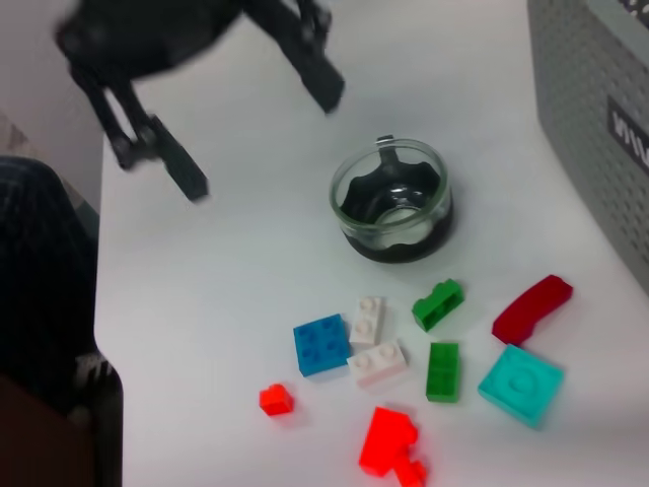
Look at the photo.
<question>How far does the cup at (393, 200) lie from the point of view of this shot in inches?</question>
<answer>Roughly 16.5 inches.</answer>
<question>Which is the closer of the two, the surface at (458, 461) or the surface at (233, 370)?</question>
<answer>The surface at (458, 461), I think.</answer>
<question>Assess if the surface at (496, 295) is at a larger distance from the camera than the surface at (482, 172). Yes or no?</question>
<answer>No</answer>
